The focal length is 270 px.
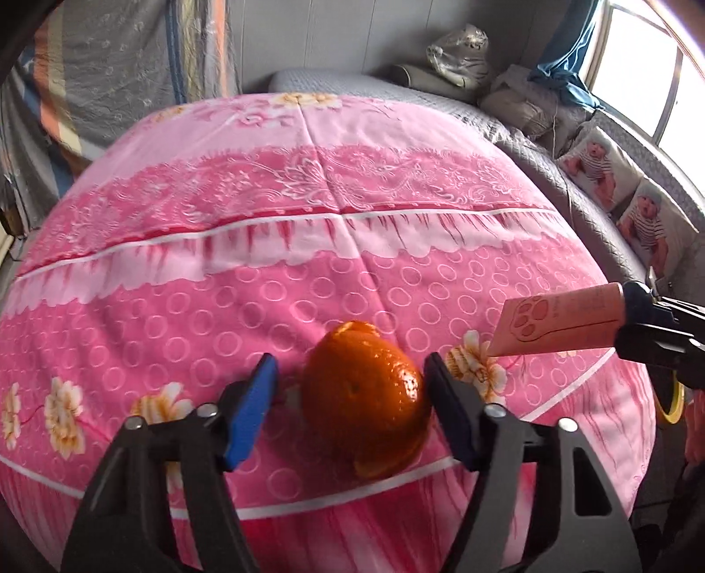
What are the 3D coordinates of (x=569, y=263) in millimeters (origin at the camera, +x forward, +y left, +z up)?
(210, -221, 23)

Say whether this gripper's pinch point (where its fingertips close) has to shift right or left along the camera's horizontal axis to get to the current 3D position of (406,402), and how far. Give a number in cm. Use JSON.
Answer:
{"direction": "right", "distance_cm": 2.0}

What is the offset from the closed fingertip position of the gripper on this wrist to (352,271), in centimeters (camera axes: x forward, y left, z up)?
(3.9, 0.0, 4.4)

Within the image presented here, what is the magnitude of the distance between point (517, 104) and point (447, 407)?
6.043 ft

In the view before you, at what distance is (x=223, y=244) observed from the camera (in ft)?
0.554

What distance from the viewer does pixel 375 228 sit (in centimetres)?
20.0

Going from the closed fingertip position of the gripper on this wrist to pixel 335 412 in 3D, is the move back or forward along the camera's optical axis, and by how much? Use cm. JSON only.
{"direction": "back", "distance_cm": 3.5}

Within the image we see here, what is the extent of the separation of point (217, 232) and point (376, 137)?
0.798 ft

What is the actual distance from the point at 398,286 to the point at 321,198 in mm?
101

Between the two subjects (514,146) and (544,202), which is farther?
(514,146)

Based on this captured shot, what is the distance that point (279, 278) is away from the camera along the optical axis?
0.158 m

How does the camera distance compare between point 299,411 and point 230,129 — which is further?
point 230,129

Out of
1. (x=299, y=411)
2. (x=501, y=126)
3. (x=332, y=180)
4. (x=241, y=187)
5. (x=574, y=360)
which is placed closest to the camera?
(x=299, y=411)

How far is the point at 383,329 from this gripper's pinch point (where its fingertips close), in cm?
2.6

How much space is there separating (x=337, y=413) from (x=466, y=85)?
78.68 inches

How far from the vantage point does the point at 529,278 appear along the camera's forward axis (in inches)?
7.43

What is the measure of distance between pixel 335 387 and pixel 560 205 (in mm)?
1017

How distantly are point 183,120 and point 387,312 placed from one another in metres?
0.426

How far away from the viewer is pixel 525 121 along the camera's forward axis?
109.3 cm

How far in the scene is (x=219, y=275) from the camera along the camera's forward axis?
15.2cm

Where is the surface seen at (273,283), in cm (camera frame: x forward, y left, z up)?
(15.4, 4.6, 0.2)

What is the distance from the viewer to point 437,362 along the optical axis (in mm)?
101

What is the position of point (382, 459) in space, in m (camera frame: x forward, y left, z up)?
(0.087, -0.011, -0.065)

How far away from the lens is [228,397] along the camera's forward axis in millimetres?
78

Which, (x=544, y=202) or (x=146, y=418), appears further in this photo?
(x=544, y=202)

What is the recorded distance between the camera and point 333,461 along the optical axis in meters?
0.100

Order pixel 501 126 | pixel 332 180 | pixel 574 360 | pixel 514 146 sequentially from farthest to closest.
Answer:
pixel 501 126 > pixel 514 146 > pixel 332 180 > pixel 574 360
